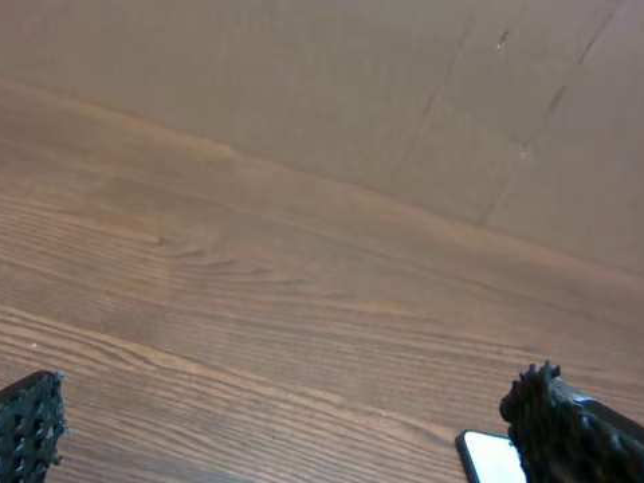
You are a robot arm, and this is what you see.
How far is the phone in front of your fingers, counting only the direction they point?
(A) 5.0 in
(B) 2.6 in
A
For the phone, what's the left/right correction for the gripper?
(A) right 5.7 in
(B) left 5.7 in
A
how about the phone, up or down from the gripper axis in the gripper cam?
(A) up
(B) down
B
